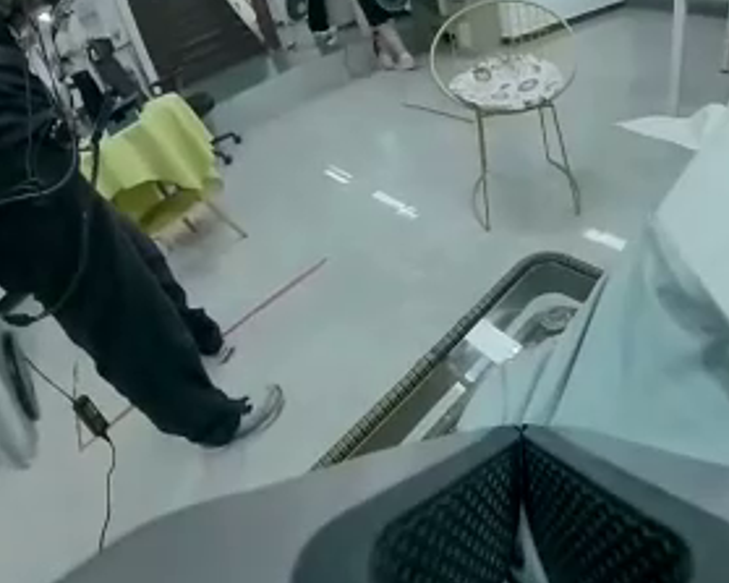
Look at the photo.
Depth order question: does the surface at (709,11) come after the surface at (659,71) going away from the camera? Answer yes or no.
yes
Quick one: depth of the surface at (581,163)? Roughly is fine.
5 feet
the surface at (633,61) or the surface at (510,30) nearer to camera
the surface at (633,61)
